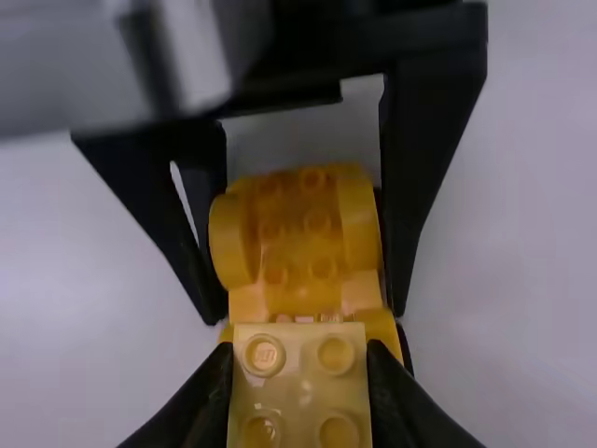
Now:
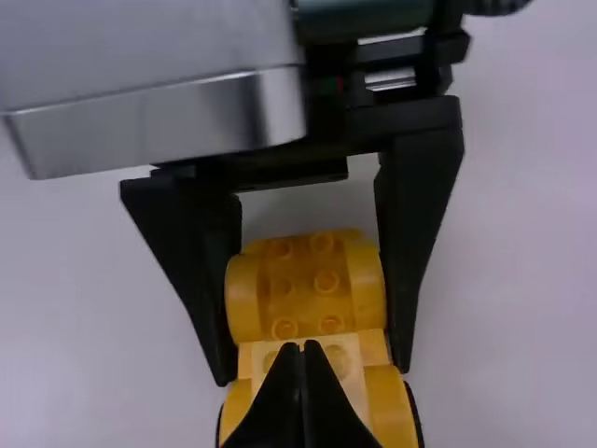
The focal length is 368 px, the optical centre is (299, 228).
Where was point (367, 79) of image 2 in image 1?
out of view
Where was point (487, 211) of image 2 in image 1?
[526, 145]
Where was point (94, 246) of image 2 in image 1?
[94, 178]
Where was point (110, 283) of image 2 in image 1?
[114, 218]
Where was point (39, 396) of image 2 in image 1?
[59, 328]
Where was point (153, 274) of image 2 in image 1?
hidden
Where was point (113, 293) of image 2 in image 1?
[118, 229]
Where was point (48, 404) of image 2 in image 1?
[69, 336]
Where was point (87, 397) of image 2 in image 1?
[103, 331]
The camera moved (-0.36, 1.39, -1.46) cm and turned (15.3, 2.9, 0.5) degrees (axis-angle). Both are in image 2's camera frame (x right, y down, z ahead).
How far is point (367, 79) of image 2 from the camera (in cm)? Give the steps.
Same point in image 1: out of view, so can't triangulate
Depth ≈ 10.2 cm
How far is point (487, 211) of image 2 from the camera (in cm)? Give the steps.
Same point in image 1: (526, 145)
Lens distortion: small
Corrected for the turn = (526, 145) rotated by (-15.3, -2.9, -0.5) degrees = (496, 244)
Shift in y = 244 - 211 = 33 px
Pixels from centre = 244 - 228 = 16 px
Depth = (focal length * move down - pixels from centre * move ahead) / shift = (368 * 1.39 - 16 * (-1.46)) / 33 = (511.52 - (-23.36)) / 33 = 534.88 / 33 = 16.2 cm
